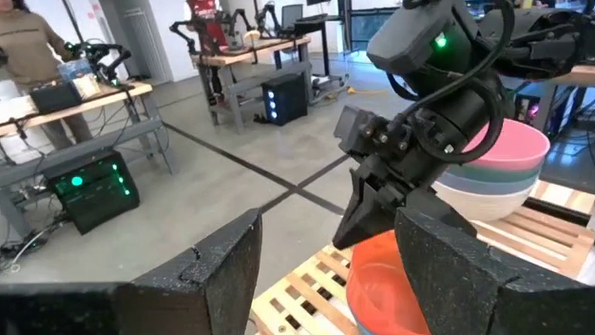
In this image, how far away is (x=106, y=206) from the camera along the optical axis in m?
2.414

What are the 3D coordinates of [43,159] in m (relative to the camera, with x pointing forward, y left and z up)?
(2.238, 1.854, 0.059)

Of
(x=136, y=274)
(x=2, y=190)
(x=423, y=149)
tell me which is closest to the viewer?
(x=423, y=149)

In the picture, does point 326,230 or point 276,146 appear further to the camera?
point 276,146

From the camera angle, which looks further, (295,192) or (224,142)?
(224,142)

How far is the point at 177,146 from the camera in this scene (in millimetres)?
3617

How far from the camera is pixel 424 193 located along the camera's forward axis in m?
0.241

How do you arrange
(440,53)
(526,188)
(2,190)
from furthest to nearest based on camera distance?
(2,190), (526,188), (440,53)

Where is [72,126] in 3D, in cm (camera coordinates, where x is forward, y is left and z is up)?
(296.8, 217.3, 39.9)

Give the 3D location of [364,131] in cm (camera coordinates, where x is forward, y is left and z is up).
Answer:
(25.3, -5.5, 2.9)

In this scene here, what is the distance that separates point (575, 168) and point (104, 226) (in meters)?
3.605

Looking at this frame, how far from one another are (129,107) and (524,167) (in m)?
3.079

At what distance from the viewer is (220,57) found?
3.235 metres

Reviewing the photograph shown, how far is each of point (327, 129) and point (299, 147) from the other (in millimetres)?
531

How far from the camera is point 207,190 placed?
268.0 centimetres

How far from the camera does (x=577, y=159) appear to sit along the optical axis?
92.52 inches

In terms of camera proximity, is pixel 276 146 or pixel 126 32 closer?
pixel 276 146

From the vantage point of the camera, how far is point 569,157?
2388 millimetres

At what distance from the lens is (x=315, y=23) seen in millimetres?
4385

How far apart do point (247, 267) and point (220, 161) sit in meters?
3.160

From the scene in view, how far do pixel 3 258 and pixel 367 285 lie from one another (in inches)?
114.38

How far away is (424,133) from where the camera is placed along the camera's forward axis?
9.93 inches

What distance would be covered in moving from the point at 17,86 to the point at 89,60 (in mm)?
874
